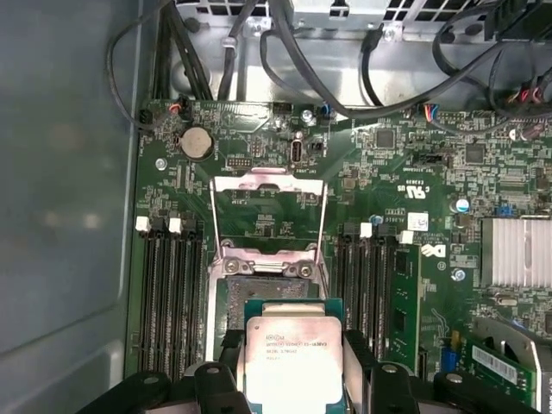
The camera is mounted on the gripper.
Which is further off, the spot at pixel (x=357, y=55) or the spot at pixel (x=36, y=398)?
the spot at pixel (x=357, y=55)
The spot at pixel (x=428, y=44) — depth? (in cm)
about 24.1 centimeters
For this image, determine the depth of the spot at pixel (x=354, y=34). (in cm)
about 24.0 centimeters
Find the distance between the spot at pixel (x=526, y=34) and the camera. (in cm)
about 17.2 centimeters
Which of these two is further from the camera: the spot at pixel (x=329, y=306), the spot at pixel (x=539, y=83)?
the spot at pixel (x=539, y=83)
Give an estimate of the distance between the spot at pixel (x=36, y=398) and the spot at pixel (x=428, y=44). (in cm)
about 30.6 centimeters
